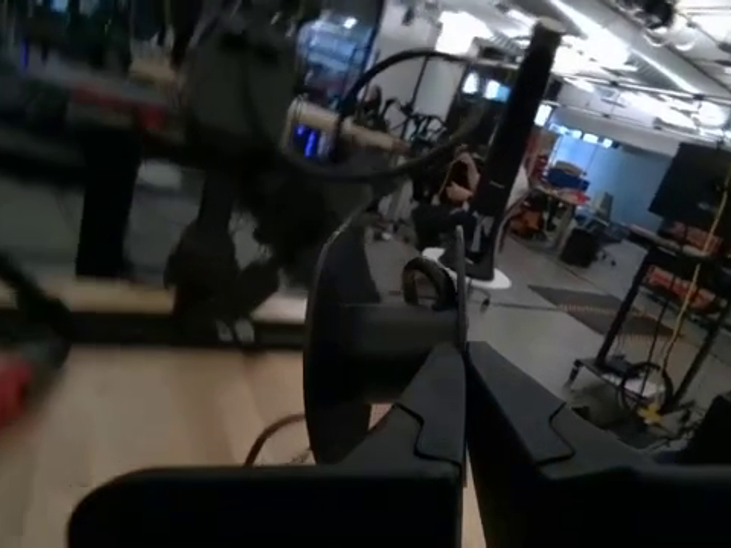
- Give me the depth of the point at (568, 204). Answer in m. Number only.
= 5.400
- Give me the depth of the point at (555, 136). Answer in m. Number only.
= 5.441
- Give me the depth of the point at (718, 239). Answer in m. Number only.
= 2.307
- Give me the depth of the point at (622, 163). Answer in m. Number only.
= 5.110
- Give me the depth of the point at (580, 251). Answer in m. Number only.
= 5.349
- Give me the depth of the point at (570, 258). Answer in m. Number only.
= 5.416
